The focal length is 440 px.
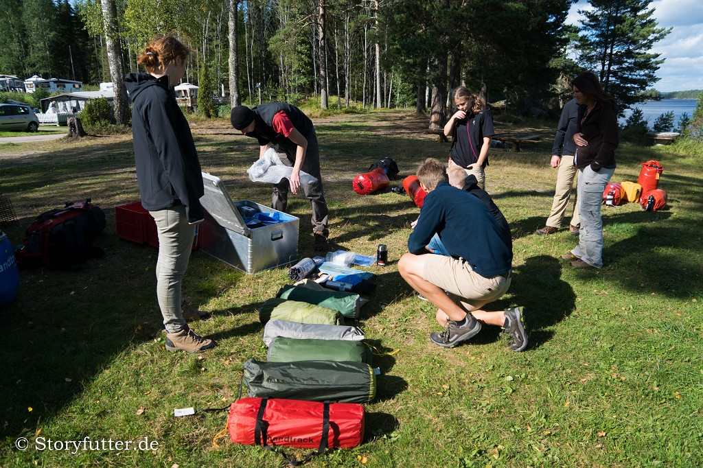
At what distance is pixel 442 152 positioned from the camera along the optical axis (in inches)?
548

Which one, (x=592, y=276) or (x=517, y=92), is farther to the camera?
(x=517, y=92)

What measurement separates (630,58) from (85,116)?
33162 millimetres

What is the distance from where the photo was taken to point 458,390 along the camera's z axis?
3252 millimetres

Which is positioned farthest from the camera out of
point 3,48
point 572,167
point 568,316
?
point 3,48

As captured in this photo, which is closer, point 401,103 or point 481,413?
point 481,413

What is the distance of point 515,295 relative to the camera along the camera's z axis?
4688 millimetres

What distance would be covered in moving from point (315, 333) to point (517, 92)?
2431 cm

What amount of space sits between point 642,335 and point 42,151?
16666mm

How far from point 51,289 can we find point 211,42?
57402 millimetres

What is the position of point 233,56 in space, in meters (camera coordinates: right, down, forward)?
(-5.82, -8.77, 21.64)

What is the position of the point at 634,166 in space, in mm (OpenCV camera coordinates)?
(8410, -2008, 13008)

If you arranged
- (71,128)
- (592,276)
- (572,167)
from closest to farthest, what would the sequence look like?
(592,276), (572,167), (71,128)

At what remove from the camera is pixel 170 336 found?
3.57 meters

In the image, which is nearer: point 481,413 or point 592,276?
point 481,413

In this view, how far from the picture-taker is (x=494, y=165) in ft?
40.0

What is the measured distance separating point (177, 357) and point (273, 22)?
61018mm

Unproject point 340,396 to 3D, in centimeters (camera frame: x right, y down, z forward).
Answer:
(-7, 110, 294)

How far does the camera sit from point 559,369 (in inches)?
137

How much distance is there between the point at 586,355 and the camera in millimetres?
3682

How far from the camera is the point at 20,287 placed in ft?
15.3

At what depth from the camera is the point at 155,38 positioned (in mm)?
3156

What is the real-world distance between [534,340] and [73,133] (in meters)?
18.2
